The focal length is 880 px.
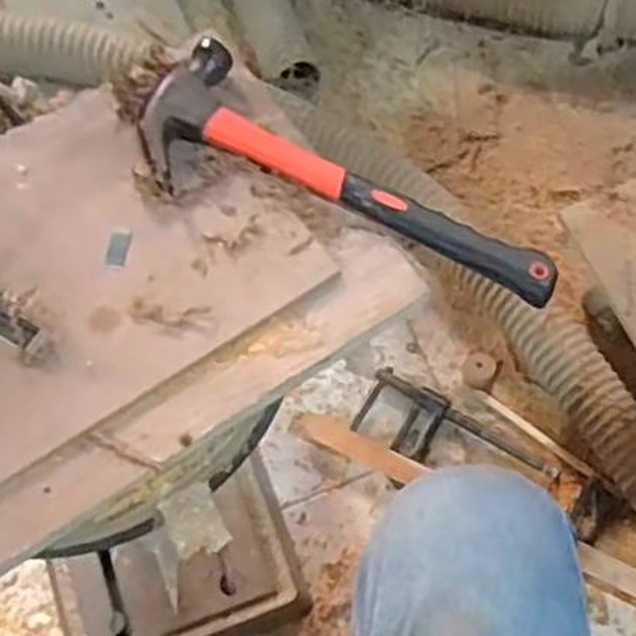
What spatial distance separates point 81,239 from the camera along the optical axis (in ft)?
1.810

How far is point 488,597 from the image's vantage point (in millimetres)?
423

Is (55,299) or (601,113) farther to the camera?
(601,113)

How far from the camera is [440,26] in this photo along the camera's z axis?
123.0cm

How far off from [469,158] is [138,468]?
75.8cm

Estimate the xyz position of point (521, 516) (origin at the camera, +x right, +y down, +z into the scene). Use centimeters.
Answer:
(10.6, 10.4, 44.4)

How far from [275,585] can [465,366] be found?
321 millimetres

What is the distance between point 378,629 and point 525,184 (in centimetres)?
77.2

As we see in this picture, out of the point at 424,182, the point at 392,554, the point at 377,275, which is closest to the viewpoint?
the point at 392,554

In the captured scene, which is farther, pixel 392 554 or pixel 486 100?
pixel 486 100

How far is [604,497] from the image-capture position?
903 mm

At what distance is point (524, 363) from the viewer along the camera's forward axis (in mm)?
969

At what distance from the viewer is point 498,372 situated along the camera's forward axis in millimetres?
982

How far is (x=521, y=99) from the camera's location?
1.162 metres

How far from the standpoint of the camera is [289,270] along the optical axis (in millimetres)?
529

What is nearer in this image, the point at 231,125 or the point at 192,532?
the point at 192,532

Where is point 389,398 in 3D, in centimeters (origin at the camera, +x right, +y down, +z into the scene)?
(8.0, 9.0, 98.1)

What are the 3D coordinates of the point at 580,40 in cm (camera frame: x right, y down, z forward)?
(34.2, -35.9, 115.6)

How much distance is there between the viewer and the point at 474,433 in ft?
3.134

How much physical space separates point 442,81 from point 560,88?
0.155 meters

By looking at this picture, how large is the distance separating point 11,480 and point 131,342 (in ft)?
0.321

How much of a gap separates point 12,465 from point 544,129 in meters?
0.855

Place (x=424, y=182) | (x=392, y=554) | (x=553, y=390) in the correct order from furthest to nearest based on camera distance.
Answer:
(x=424, y=182) > (x=553, y=390) > (x=392, y=554)
